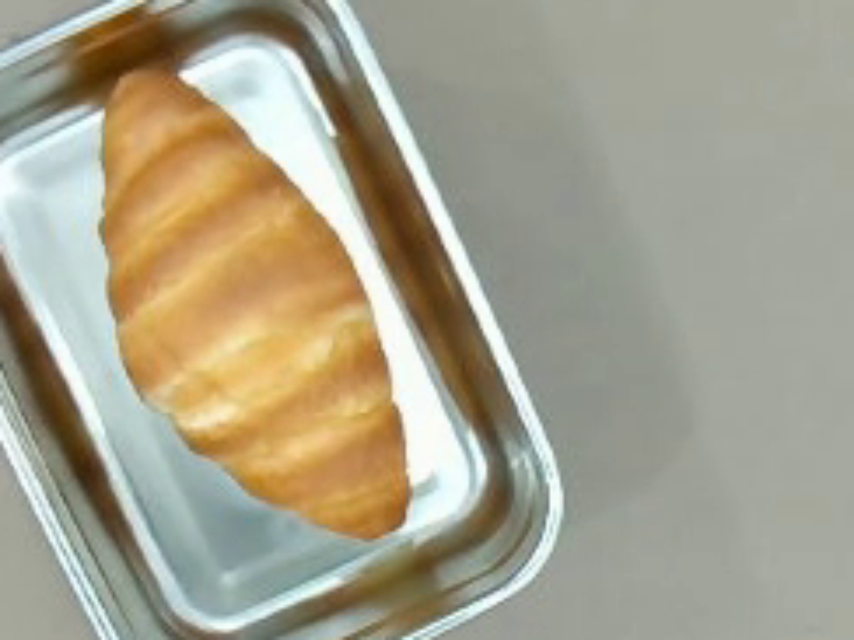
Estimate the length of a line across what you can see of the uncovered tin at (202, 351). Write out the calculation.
Real size ≈ 14.1 cm
Edge pixels: (3, 442), (456, 237)
Apparent size = sqrt((456 - 3)^2 + (442 - 237)^2) = 497 px
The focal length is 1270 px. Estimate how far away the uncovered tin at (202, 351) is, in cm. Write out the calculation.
Distance from the camera = focal length * real size / apparent size = 1270 * 14.1 / 497 = 36.0 cm
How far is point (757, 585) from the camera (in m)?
0.395
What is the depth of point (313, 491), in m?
0.348
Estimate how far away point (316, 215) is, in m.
0.340
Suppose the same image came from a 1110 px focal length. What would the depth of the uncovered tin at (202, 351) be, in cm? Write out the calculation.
Distance from the camera = focal length * real size / apparent size = 1110 * 14.1 / 497 = 31.5 cm
